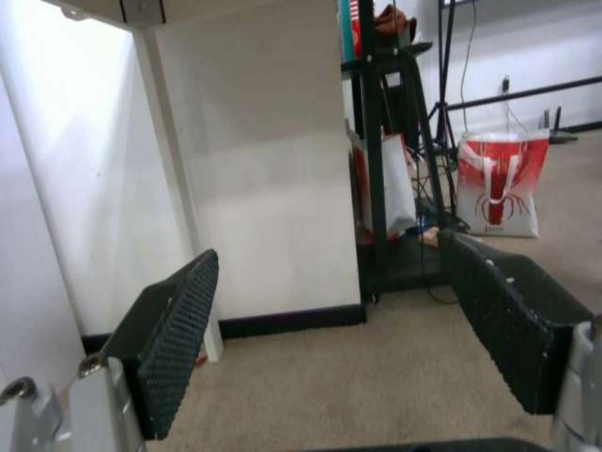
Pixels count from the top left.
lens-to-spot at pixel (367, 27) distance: 86.1cm
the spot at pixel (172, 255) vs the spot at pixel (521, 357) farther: the spot at pixel (172, 255)
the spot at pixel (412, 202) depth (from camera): 108.4cm
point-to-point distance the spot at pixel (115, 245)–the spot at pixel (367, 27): 89.9cm
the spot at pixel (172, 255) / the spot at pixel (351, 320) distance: 57.0cm
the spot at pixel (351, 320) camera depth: 93.4cm
